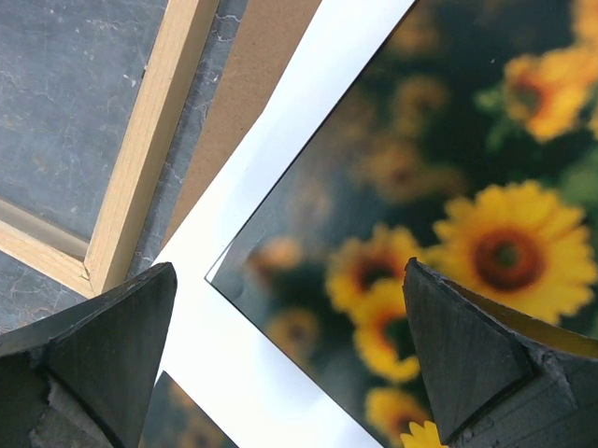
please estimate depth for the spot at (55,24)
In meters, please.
It's about 0.216 meters away.

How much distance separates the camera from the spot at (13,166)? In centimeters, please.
It's 22.4 centimeters away.

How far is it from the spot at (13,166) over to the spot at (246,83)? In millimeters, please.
approx 147 millimeters

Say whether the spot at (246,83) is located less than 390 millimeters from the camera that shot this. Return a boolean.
true

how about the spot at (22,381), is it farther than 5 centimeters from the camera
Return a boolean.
true

